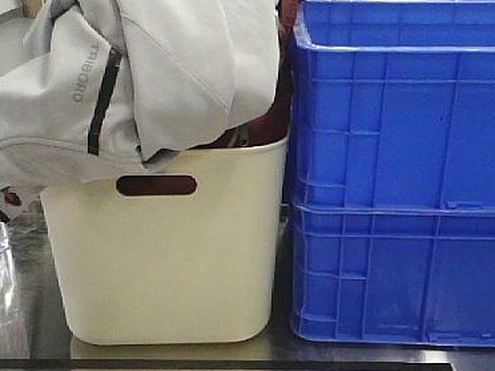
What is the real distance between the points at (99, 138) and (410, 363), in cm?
41.1
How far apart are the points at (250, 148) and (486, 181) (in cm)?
23.3
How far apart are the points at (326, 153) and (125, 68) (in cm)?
22.2
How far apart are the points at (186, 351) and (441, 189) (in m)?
0.318
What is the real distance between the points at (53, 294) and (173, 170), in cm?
29.6
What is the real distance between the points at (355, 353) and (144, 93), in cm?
37.2
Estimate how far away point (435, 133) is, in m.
0.620
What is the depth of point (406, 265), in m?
0.678
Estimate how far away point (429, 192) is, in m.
0.642
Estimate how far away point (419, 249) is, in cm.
66.9
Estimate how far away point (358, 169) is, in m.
0.635
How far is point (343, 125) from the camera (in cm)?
61.6
